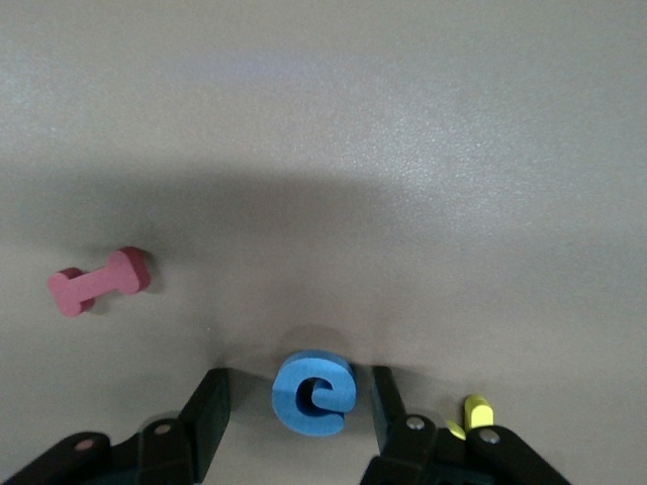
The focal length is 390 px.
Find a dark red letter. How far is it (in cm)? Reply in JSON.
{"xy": [98, 281], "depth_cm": 13.8}
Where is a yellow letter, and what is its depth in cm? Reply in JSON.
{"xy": [473, 413], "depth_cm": 14.3}
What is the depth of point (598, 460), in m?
0.153
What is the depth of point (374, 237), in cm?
14.1
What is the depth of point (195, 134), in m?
0.136
